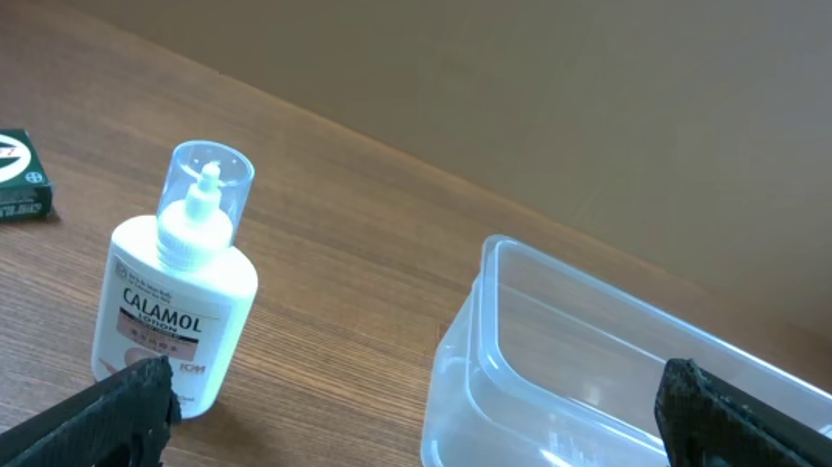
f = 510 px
If this image were projected onto a see-through screen, is the container located at (558, 346) on the left or right for viewers behind the screen?
Left

After a vertical cut through the gripper's center, which piece, right or left, should I keep to get rid of the small white Calamol bottle located at (180, 281)?
Right

In photo terms, if a rope tied to the container located at (558, 346) is pulled rightwards, does the container located at (558, 346) move away from the centre or toward the centre?
Away from the centre

